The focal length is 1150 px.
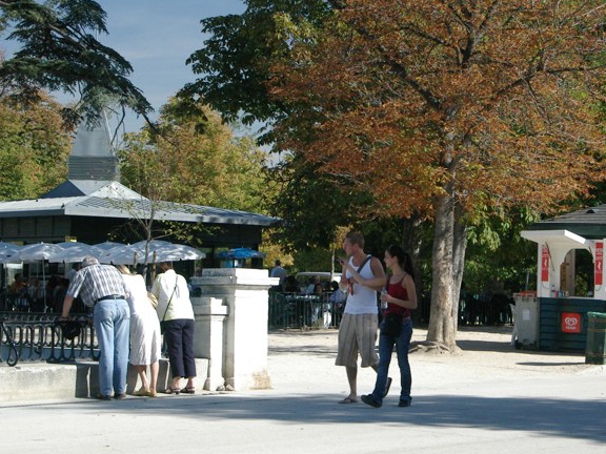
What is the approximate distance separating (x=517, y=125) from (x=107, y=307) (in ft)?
42.1

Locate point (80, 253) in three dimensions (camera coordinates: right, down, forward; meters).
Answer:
(-6.50, 0.78, 34.04)

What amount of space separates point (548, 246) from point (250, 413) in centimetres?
1379

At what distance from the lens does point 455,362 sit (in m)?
21.8

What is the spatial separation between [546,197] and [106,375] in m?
11.8

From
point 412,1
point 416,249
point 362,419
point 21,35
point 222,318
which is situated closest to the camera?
point 362,419

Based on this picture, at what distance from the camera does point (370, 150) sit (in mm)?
23662

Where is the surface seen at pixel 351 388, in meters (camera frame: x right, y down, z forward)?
(0.58, 1.91, 13.67)

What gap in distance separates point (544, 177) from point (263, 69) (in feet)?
30.6

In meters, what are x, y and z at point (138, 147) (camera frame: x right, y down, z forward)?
(-7.88, -3.81, 55.63)

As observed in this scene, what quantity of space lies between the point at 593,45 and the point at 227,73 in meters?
13.8

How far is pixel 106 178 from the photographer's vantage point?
49010 millimetres

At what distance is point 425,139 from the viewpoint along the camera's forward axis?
22.6 m

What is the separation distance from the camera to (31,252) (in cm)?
3422

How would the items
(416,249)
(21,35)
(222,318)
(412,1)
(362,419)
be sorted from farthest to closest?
(416,249), (21,35), (412,1), (222,318), (362,419)

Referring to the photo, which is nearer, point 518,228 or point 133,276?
point 133,276

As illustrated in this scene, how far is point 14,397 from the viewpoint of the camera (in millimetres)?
13614

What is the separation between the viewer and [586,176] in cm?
2428

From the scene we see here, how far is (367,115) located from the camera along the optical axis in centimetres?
2244

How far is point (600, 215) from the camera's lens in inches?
969

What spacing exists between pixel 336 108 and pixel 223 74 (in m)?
8.53

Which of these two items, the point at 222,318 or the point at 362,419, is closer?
the point at 362,419

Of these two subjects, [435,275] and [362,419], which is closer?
[362,419]
